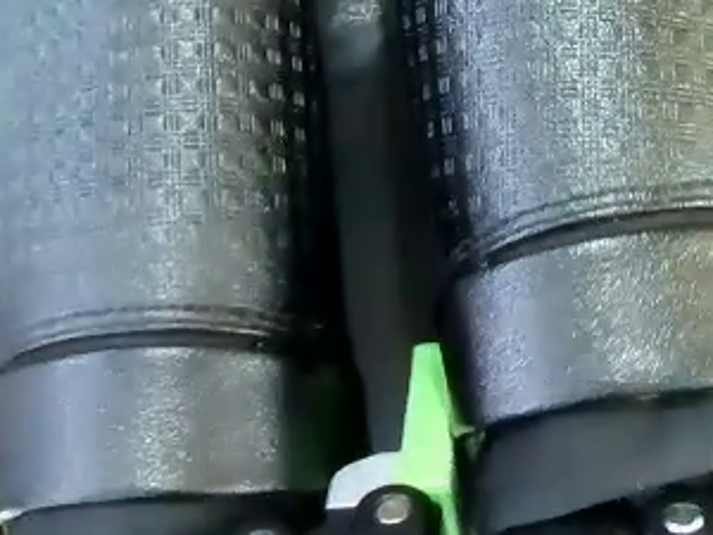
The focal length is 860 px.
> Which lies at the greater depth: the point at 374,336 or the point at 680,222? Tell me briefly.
the point at 374,336
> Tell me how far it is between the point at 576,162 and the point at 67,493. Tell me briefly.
Somewhere around 88 mm.
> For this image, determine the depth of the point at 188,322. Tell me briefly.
It's 127 mm away.
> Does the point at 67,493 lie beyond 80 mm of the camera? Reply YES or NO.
YES
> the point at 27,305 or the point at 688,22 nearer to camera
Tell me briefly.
The point at 688,22, I think.
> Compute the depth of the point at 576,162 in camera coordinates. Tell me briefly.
108 mm, roughly.
